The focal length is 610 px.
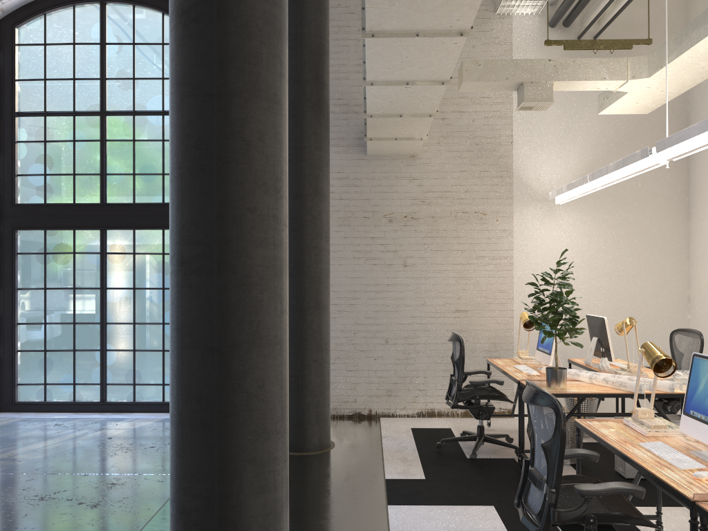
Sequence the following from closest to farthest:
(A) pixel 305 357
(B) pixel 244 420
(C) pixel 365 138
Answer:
(B) pixel 244 420, (A) pixel 305 357, (C) pixel 365 138

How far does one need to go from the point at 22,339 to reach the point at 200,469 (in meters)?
5.97

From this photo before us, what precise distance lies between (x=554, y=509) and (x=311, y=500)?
7.13 ft

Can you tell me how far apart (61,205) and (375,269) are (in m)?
3.86

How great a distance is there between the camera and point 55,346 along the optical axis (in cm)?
743

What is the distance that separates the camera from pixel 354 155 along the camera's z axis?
7.04 meters

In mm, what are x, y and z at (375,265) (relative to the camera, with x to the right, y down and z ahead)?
(250, -105, 7026)

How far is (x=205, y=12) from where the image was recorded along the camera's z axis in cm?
253

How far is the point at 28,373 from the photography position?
24.4 feet

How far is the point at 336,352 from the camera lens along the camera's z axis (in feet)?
23.1

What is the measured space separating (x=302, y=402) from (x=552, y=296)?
2.41 m

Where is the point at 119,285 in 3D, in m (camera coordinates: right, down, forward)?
(-2.84, 0.13, 7.41)

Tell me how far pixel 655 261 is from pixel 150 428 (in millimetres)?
5896

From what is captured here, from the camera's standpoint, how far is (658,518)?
3737 millimetres

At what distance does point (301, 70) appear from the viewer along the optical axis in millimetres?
5626

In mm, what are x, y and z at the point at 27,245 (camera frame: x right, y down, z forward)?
(-3968, -354, 7446)

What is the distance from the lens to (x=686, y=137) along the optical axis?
3801mm

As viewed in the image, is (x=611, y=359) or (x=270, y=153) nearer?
(x=270, y=153)

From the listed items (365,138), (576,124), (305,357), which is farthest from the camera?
(576,124)

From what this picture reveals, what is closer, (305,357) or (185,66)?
(185,66)

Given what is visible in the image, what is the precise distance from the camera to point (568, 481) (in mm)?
3222

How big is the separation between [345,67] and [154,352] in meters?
4.06
